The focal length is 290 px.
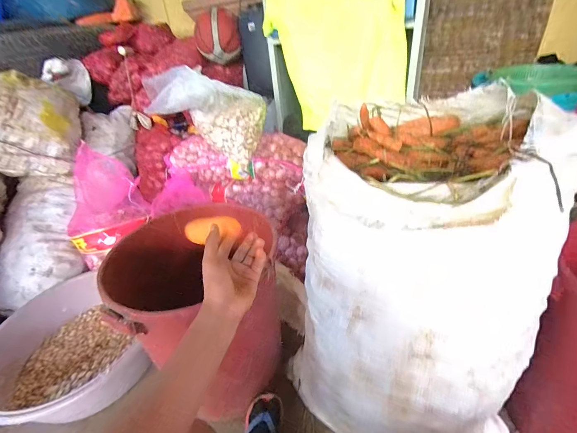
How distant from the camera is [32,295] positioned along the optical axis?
114.4 cm

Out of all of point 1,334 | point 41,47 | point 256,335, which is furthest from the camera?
point 41,47

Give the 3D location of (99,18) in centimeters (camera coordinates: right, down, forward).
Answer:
(-117.8, -123.8, 181.2)

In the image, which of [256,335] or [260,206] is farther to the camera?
[260,206]

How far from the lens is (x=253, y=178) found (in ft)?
4.100

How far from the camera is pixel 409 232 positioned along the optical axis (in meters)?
0.470

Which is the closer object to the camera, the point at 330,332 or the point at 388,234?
the point at 388,234

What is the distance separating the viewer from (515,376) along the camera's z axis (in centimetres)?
56.2

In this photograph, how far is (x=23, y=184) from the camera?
1.246 meters

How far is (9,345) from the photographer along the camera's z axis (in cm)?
100.2

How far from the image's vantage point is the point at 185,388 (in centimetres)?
33.8

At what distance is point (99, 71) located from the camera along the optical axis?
5.202 feet

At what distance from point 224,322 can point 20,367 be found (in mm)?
1151

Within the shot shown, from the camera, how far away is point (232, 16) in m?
1.358

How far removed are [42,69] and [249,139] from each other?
1270 mm

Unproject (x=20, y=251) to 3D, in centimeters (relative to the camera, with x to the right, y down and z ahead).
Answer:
(-105.3, 13.6, 114.0)

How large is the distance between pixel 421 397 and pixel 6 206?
1.639m

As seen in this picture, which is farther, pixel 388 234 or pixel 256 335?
pixel 256 335

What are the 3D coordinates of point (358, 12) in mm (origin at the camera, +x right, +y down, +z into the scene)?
(243, -712, 1011)

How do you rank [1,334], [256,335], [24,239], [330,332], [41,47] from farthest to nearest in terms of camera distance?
[41,47]
[24,239]
[1,334]
[256,335]
[330,332]

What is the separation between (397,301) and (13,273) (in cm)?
137.2

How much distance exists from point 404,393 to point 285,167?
0.925m

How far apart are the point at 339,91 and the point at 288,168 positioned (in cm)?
38.5
